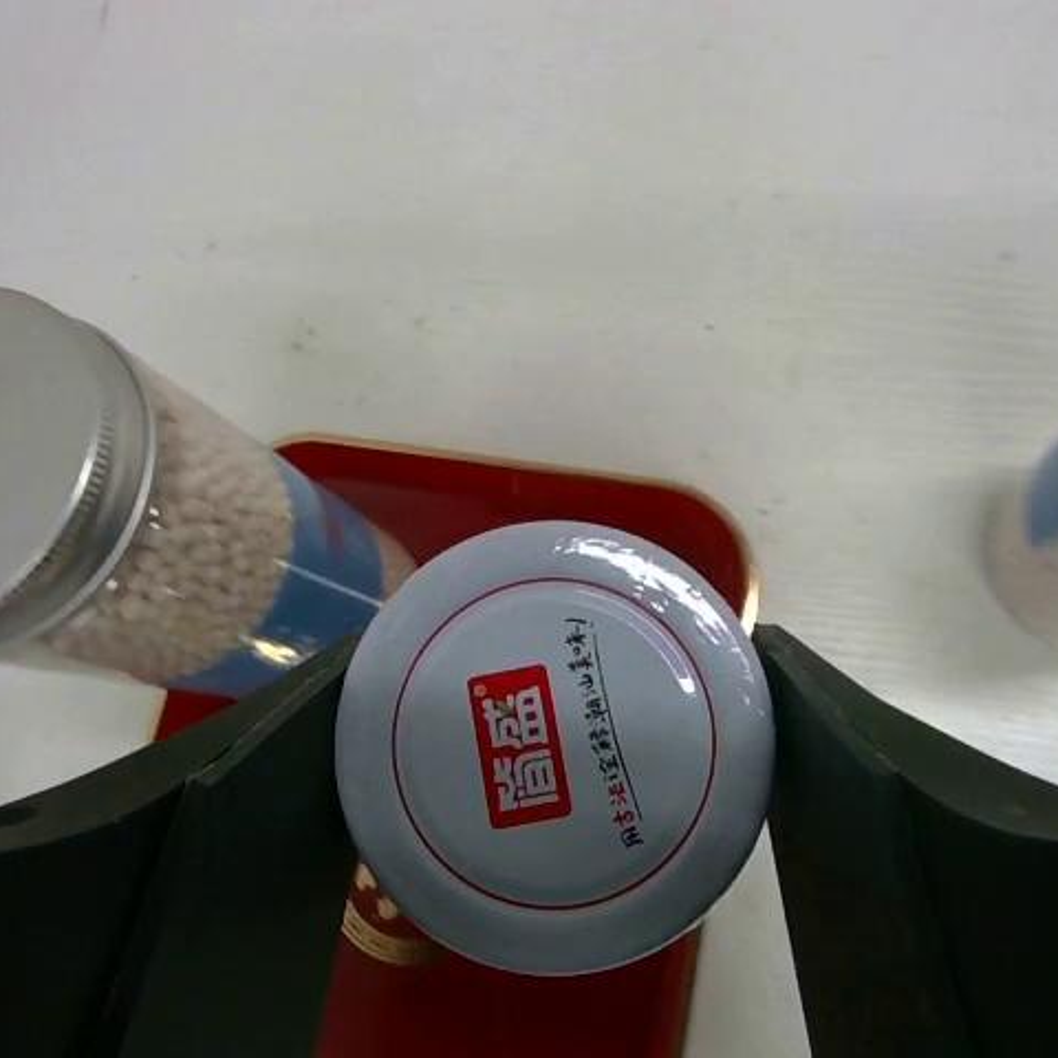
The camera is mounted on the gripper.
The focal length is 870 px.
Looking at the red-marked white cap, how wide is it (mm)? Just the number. 60
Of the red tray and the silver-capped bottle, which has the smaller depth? silver-capped bottle
